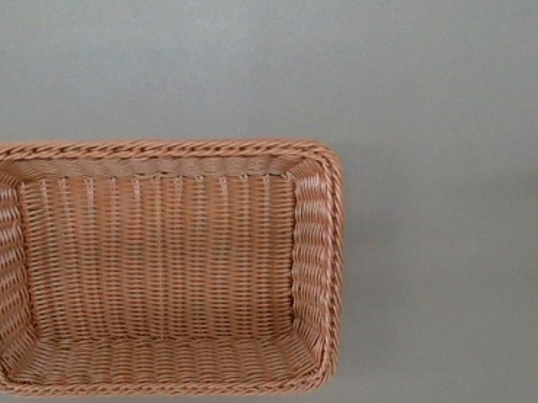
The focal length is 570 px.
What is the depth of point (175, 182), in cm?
55.7
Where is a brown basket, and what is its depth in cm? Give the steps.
Pixel: (137, 266)
Edge pixels: (151, 141), (153, 393)
Apparent size = √((153 − 151)² + (393 − 141)²) = 252 px
Physical size ≈ 24.1 cm
Distance from the camera = focal length × physical size / apparent size = 570 × 24.1 / 252 = 54.5 cm
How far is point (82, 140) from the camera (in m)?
0.549
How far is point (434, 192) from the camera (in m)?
0.564
